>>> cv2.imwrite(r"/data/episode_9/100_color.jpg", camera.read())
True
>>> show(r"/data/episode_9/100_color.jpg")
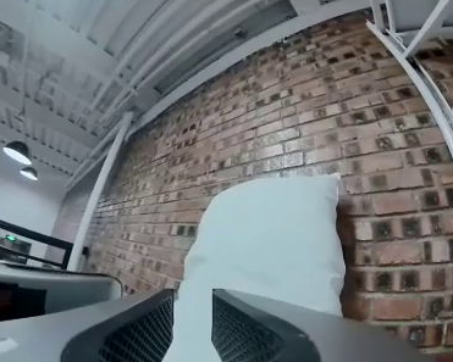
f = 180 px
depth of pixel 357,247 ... 0.409 m
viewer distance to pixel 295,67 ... 0.840 m
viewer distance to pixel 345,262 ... 0.407 m
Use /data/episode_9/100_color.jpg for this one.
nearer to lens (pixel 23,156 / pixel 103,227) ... pixel 103,227
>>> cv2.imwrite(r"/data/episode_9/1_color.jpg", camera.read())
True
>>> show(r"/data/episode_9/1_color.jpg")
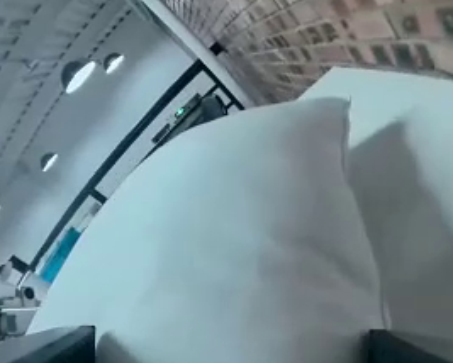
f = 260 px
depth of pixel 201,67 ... 1.818 m
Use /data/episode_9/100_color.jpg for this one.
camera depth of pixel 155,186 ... 1.118 m
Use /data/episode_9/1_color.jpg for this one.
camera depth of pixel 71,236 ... 1.505 m
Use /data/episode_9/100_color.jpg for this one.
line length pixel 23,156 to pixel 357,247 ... 3.656 m
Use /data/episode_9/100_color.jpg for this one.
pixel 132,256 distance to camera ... 0.925 m
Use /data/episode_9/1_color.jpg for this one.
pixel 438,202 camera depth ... 0.212 m
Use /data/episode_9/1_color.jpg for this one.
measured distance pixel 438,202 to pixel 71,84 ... 3.654 m
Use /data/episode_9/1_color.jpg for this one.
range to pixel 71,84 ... 2.880 m
